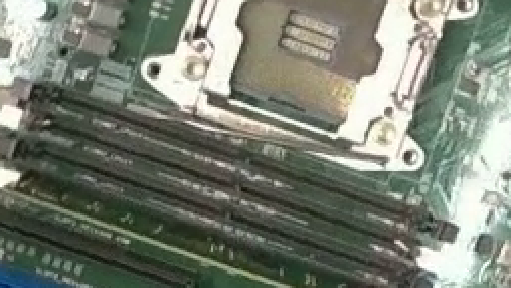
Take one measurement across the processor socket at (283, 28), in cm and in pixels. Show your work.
Actual size: about 8.3 cm
Edge pixels: (195, 0), (425, 74)
Size in the image = sqrt((425 - 195)^2 + (74 - 0)^2) = 242 px
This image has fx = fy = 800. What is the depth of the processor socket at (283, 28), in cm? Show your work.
Depth = focal length * actual size / size in the image = 800 * 8.3 / 242 = 27.4 cm
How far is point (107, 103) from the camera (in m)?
0.275
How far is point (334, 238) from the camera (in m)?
0.278
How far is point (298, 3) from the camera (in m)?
0.273
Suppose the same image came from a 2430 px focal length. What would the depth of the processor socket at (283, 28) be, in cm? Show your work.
Depth = focal length * actual size / size in the image = 2430 * 8.3 / 242 = 83.3 cm
